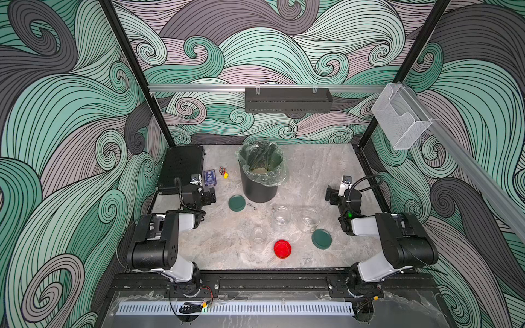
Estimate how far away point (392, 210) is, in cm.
100.1
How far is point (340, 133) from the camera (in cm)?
122.0
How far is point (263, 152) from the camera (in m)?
0.93
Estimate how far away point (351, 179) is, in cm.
81.6
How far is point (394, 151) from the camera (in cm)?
99.1
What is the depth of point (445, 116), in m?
0.72
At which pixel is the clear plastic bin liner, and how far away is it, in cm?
(264, 163), 100.9 cm
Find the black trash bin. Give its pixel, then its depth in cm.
(254, 191), 96.0 cm
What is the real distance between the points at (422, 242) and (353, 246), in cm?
42.7
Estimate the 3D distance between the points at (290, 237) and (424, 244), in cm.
50.3
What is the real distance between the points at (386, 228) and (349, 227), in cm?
22.5
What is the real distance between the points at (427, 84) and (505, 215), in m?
0.53
